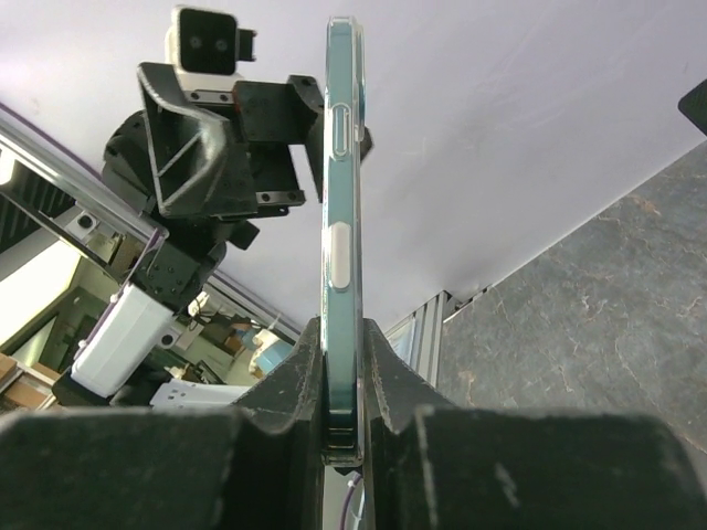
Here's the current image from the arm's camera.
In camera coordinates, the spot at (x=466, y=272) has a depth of 72cm.
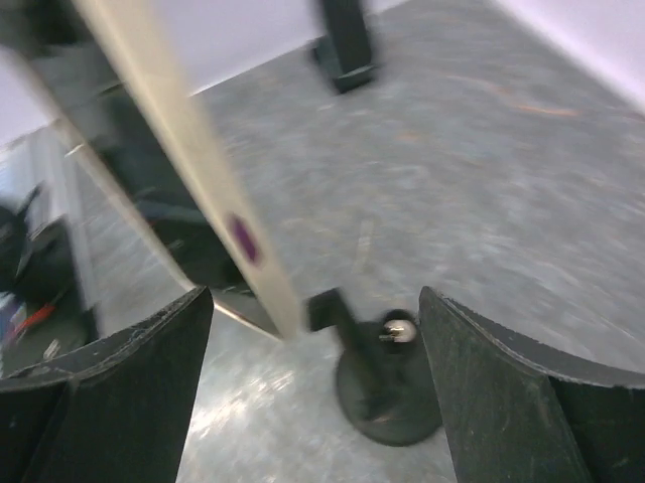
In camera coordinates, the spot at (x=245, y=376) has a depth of 40cm.
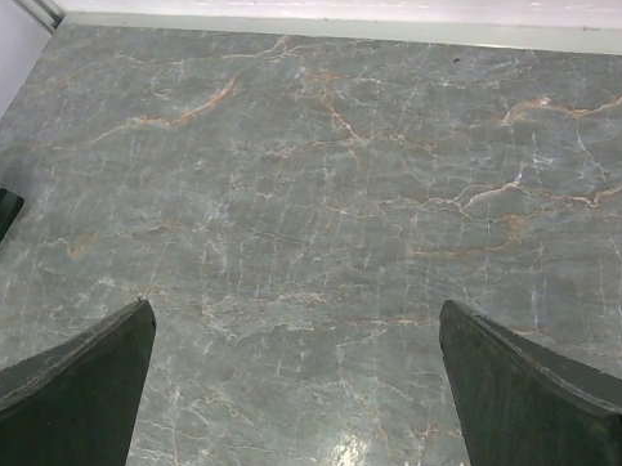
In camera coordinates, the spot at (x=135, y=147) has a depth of 50cm.
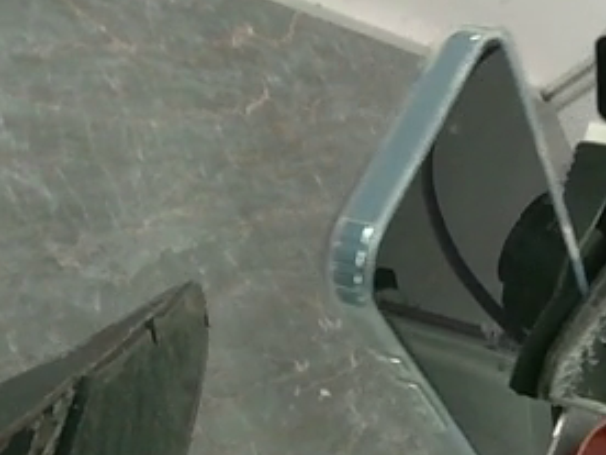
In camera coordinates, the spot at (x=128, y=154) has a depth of 57cm.
